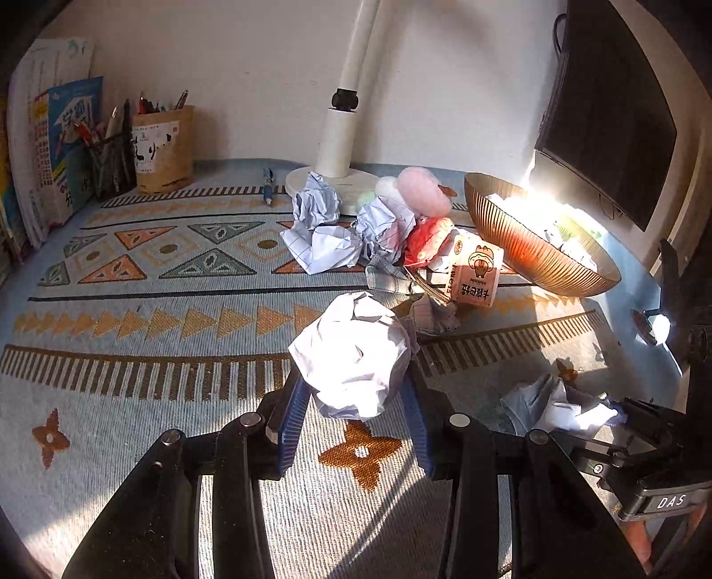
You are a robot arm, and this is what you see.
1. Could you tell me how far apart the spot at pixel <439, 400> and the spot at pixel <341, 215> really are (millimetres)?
It's about 264 millimetres.
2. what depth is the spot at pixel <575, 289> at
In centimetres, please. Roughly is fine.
About 23 centimetres.
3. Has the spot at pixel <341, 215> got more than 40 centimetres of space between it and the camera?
no
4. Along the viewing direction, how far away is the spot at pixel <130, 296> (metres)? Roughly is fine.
Approximately 0.16 metres.
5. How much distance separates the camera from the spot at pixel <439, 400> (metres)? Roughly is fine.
It's 0.09 metres away.
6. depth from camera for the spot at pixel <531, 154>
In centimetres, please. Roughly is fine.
Its depth is about 47 centimetres.
